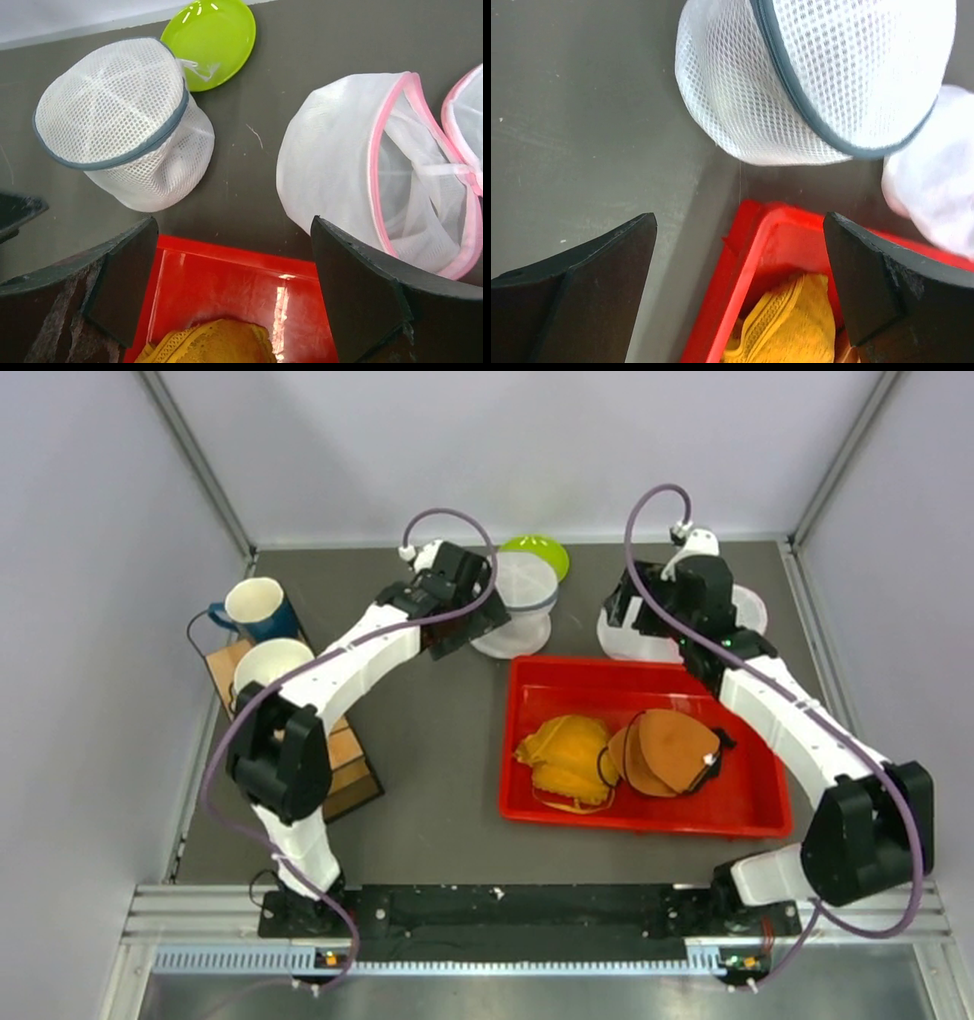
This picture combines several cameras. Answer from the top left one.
What is the lateral distance, with direction, from the gripper tips to the pink-trimmed bag at x=339, y=159 (meters)?
Maybe 0.086 metres to the right.
Is the green plate at x=211, y=42 less than 0.3 metres from where the fingers end?
No
How far ahead of the fingertips, along the approach axis, is the pink-trimmed bag at x=339, y=159 (meters)?
It's 0.093 metres.
